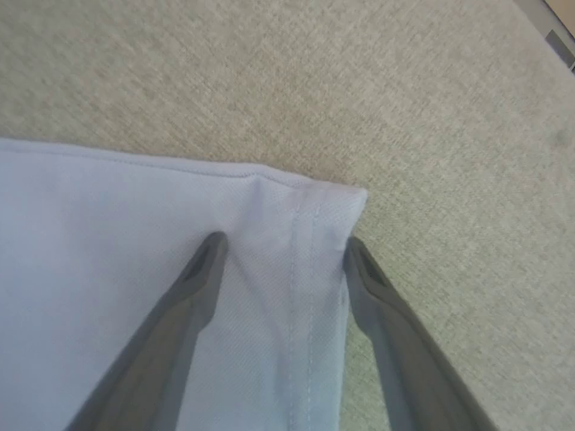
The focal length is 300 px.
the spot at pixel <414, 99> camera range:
10.9 centimetres
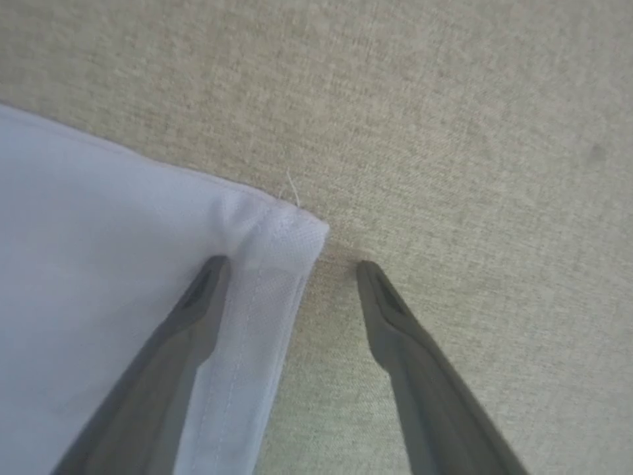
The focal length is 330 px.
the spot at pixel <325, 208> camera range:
9.5 centimetres
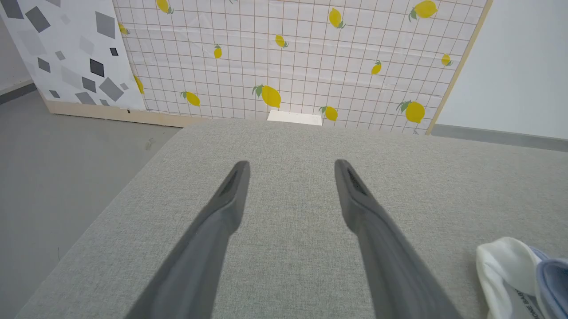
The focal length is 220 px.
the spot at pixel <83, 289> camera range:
17.1 centimetres
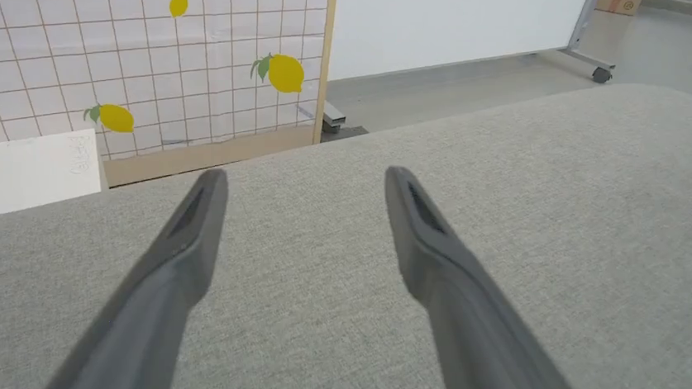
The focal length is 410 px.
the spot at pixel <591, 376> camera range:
20.5 centimetres
